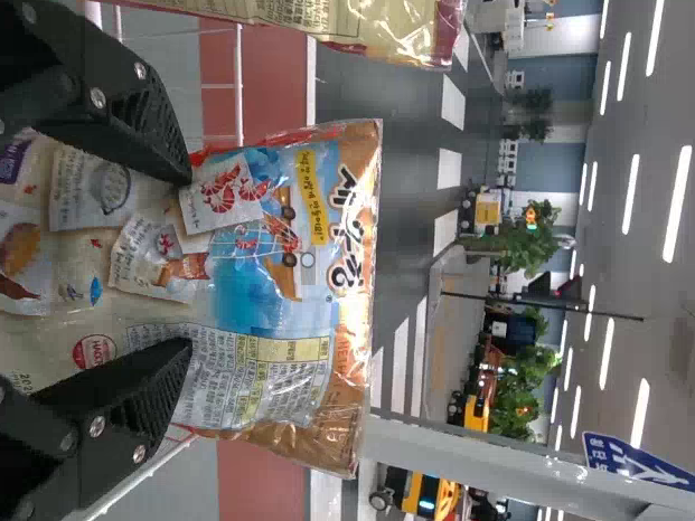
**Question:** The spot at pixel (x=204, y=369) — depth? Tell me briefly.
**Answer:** Roughly 14.3 centimetres.

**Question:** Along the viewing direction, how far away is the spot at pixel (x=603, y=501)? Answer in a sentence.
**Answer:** It's 18.4 centimetres away.

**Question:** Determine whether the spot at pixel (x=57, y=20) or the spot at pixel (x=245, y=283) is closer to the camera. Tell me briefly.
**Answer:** The spot at pixel (x=57, y=20), it seems.

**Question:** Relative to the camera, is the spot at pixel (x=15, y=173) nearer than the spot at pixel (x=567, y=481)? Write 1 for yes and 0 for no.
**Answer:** 1

